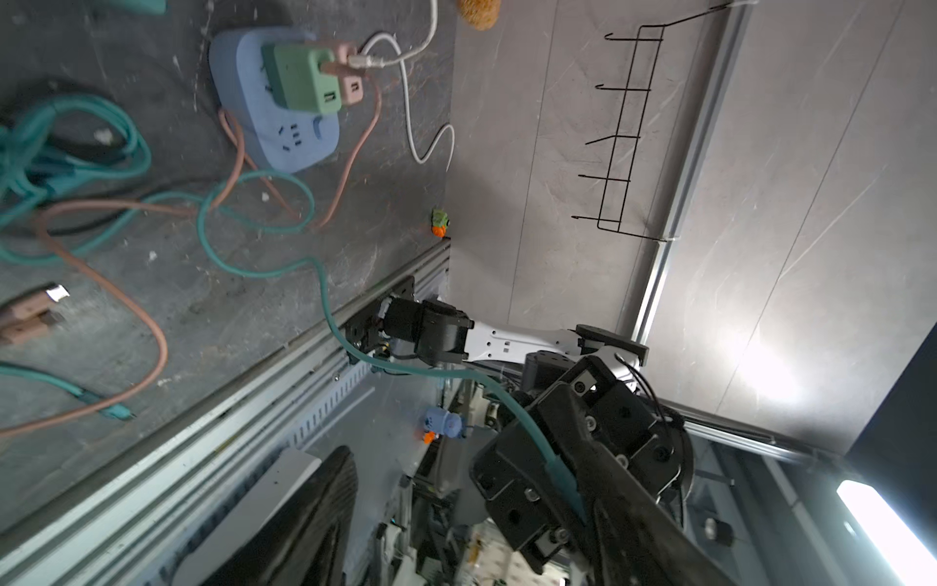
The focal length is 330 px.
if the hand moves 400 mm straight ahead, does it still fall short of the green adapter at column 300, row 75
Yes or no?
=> No.
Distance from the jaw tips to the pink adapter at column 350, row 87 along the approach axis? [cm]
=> 24.6 cm.
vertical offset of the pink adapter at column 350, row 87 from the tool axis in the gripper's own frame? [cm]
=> Up by 9.9 cm.
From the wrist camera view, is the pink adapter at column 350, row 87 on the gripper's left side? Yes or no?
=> Yes.
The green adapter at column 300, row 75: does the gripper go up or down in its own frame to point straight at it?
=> Up.
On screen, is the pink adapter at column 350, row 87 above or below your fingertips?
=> Above.
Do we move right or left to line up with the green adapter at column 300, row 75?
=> Left.
